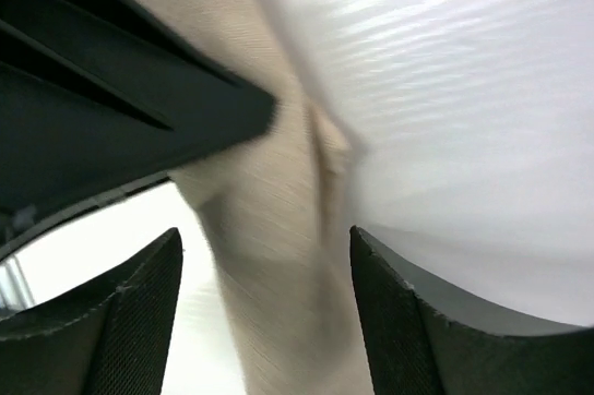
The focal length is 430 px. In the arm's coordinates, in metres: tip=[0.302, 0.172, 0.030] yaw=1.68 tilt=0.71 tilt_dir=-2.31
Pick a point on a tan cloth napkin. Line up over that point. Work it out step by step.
Tan cloth napkin: pixel (265, 198)
Going straight down, the gripper lands at: (264, 239)
Gap right in the picture ≈ 0.001 m
Gap up in the picture ≈ 0.016 m
Picture right, in the arm's axes = (cos(yaw), sin(yaw)) = (cos(1.68), sin(1.68)) = (-0.109, 0.994)
Picture up, in the arm's axes = (-sin(yaw), cos(yaw)) = (-0.994, -0.109)
Move = gap right × picture right + gap up × picture up = 0.001 × (-0.109, 0.994) + 0.016 × (-0.994, -0.109) = (-0.016, -0.001) m
New position = tip + move = (0.302, 0.172) + (-0.016, -0.001) = (0.286, 0.171) m
Distance to move = √((-0.016)² + (-0.001)²) = 0.016 m
Lined up before moving (within 0.02 m)? 0.016 < 0.02, so yes
